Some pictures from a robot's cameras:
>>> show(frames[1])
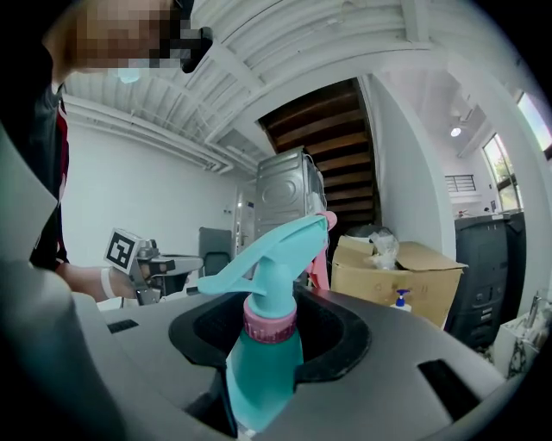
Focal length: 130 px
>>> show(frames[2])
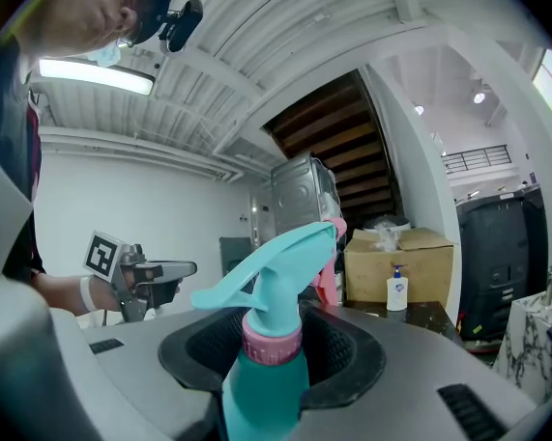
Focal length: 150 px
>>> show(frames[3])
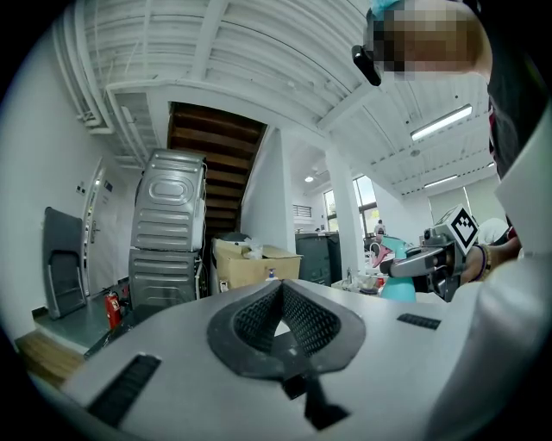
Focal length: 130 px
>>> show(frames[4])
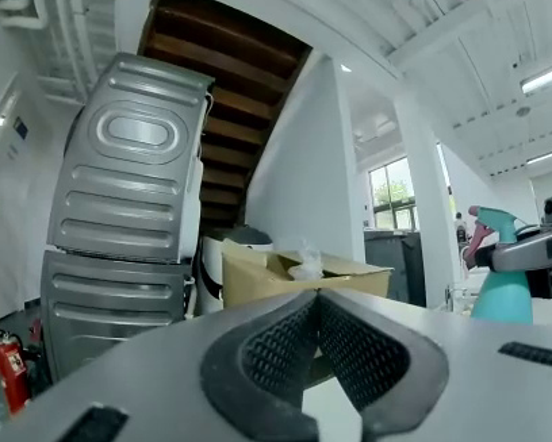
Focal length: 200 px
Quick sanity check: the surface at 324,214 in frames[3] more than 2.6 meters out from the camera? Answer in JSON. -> {"value": true}
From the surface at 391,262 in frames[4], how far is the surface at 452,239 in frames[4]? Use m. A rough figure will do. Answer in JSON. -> {"value_m": 0.6}
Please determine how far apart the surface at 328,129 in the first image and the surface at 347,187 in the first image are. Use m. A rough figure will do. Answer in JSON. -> {"value_m": 1.0}
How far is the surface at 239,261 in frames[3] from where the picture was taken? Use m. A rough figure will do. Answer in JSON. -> {"value_m": 0.8}
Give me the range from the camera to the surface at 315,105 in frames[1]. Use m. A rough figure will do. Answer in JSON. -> {"value_m": 1.2}
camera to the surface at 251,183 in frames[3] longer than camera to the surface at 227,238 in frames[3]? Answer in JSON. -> {"value": true}
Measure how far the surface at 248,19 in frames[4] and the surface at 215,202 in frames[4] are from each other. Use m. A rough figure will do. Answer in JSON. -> {"value_m": 1.9}
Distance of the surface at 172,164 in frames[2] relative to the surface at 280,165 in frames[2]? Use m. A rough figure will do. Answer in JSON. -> {"value_m": 1.8}
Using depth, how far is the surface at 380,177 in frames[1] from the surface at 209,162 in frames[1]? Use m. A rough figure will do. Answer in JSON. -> {"value_m": 2.9}
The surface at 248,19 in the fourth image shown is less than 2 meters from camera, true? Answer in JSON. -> {"value": true}
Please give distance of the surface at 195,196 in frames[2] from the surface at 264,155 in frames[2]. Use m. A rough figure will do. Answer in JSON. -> {"value_m": 1.4}
